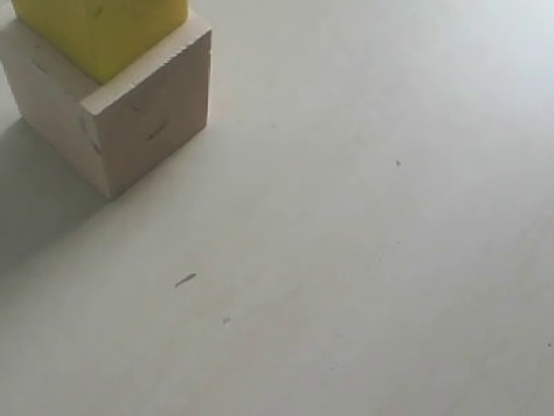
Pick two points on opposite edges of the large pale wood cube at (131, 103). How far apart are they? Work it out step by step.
Actual size ~ 10.7 cm
Edges: (16, 99), (207, 107)
Size in the image = sqrt((207 - 16)**2 + (107 - 99)**2) = 191 px
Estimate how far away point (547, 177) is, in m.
0.413
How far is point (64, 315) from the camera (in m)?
0.359
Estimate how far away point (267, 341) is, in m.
0.362
